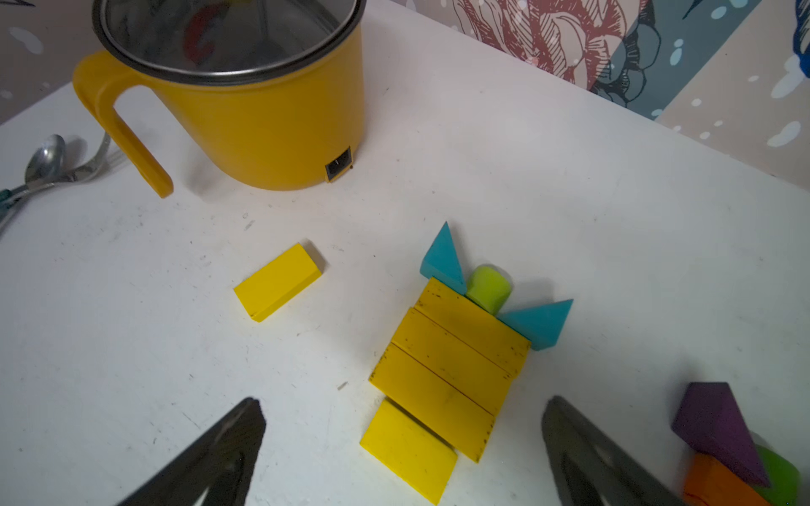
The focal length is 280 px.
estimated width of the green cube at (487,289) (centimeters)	3
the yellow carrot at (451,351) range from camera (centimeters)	21
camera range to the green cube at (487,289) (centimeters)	23
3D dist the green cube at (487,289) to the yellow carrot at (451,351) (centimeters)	6
